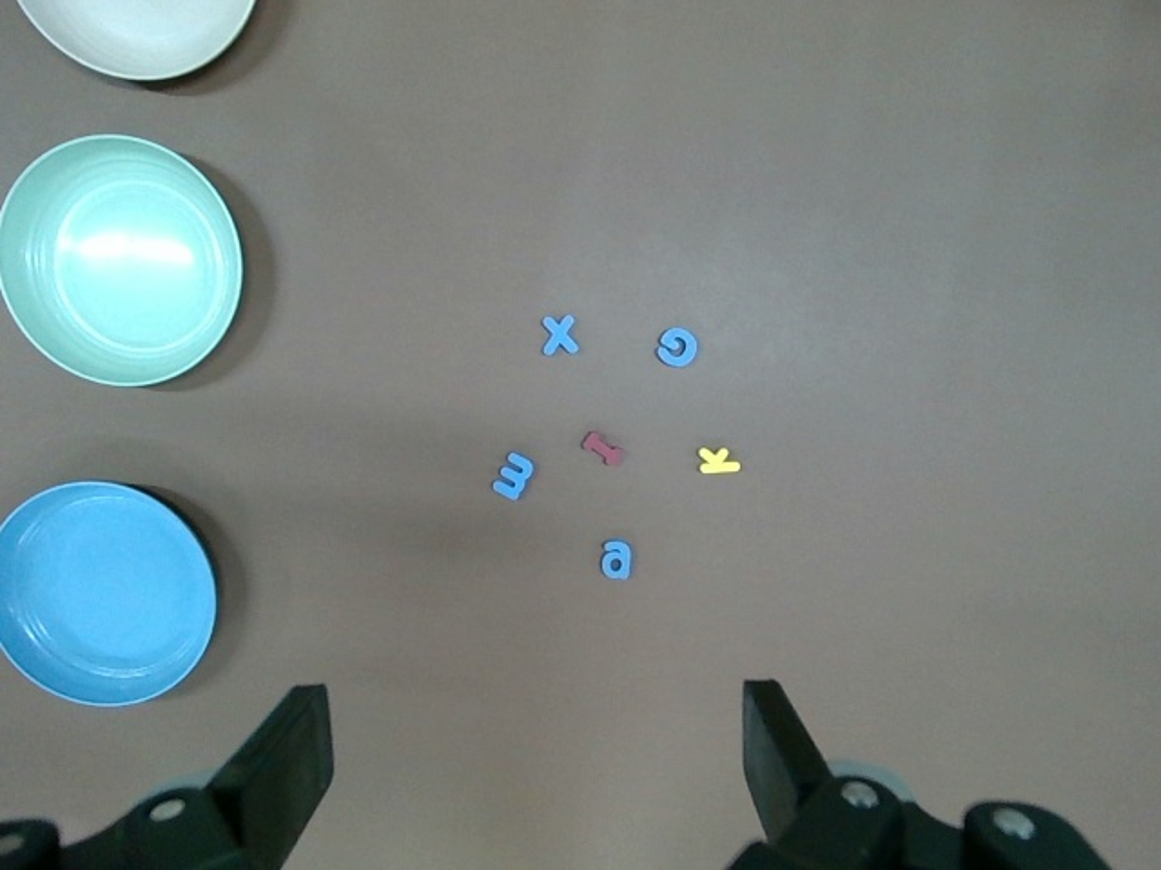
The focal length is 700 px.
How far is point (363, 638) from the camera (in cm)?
61.9
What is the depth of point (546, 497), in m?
0.603
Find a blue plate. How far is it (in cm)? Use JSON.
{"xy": [106, 579], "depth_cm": 60.8}
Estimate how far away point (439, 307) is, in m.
0.585
